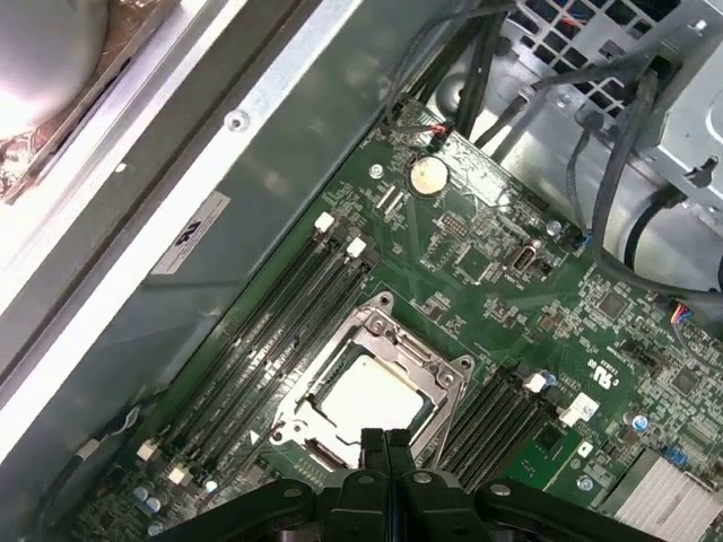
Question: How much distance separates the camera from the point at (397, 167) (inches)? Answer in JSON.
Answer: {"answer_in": 9.5}

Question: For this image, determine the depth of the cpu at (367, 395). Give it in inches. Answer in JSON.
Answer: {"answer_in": 9.2}

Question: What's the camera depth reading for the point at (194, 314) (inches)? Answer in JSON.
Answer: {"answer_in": 7.9}

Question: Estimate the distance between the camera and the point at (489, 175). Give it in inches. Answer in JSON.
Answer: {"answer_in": 9.5}

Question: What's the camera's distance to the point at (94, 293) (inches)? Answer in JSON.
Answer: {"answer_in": 3.7}

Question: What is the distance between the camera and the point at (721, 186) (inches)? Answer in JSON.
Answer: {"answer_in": 6.4}

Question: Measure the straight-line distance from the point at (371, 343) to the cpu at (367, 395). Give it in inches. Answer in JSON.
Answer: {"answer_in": 1.1}

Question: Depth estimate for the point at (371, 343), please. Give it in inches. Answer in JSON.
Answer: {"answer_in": 9.3}

